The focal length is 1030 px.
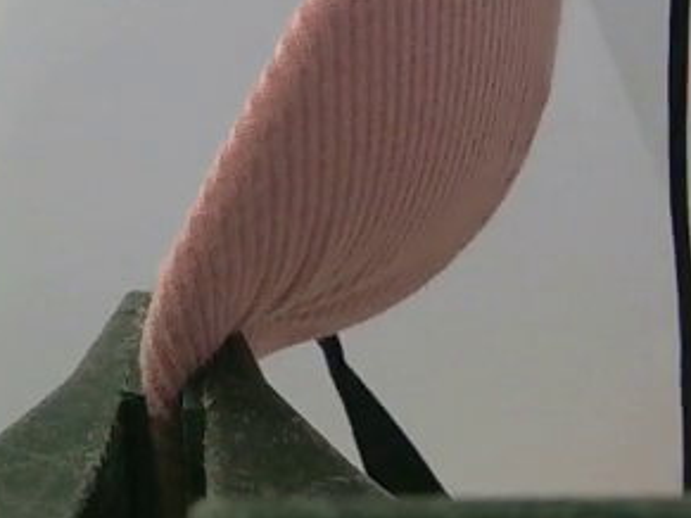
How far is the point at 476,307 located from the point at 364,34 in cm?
69.3

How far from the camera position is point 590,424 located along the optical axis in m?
0.844

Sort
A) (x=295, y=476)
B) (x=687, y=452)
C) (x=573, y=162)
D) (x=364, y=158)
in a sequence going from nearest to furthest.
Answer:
1. (x=295, y=476)
2. (x=364, y=158)
3. (x=573, y=162)
4. (x=687, y=452)

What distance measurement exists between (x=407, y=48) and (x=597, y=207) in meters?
0.714

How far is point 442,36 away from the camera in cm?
11.5

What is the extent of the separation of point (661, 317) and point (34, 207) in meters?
0.488

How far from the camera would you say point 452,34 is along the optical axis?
4.56 inches

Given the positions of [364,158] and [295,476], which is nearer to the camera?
[295,476]

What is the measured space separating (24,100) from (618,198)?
445 millimetres

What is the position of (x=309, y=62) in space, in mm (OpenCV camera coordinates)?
(-4, -20, 104)

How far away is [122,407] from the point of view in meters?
0.098

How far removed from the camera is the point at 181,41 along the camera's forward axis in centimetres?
68.3

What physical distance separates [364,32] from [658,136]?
0.725 metres

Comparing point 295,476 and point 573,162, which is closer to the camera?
point 295,476

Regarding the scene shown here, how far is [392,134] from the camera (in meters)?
0.118

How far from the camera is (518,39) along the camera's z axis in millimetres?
125

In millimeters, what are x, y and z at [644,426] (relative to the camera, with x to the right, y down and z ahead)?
(234, 131, 859)

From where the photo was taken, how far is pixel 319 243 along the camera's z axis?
0.392 feet

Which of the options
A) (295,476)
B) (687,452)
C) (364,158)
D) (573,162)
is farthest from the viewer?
(687,452)

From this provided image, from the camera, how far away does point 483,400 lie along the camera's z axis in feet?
2.659

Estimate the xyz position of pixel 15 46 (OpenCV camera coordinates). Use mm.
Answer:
(-218, -140, 652)

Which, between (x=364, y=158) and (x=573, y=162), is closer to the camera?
(x=364, y=158)

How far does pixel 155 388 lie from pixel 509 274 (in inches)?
27.69
